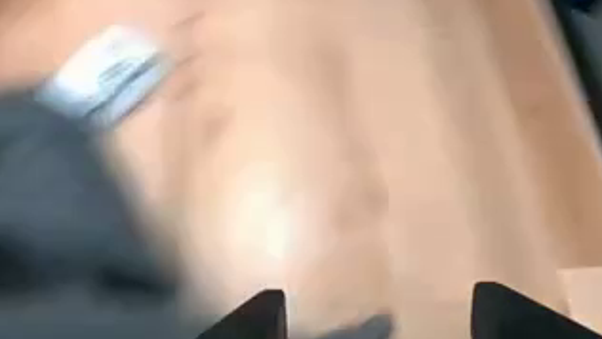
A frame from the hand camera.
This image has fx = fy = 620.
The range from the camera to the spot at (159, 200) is 27.6 centimetres.
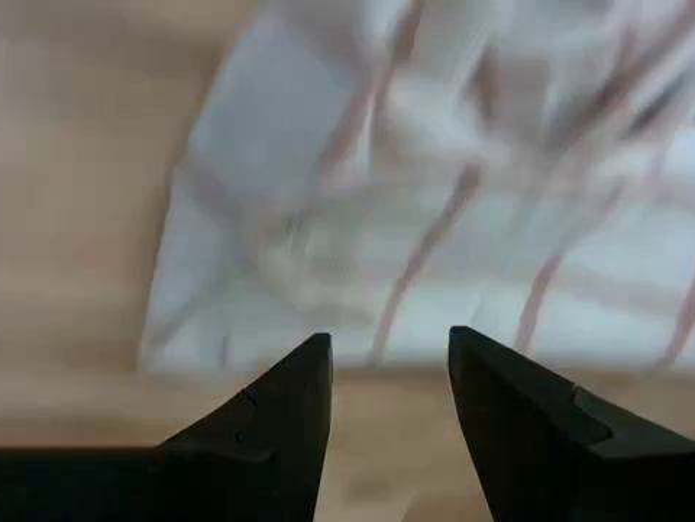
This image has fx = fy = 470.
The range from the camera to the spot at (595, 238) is 24.4 centimetres.
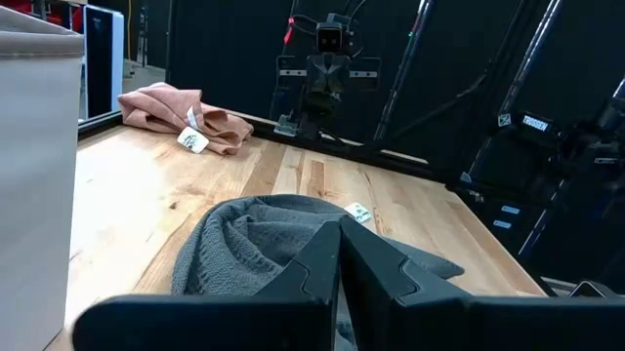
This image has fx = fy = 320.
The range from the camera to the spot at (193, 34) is 97.0 centimetres.
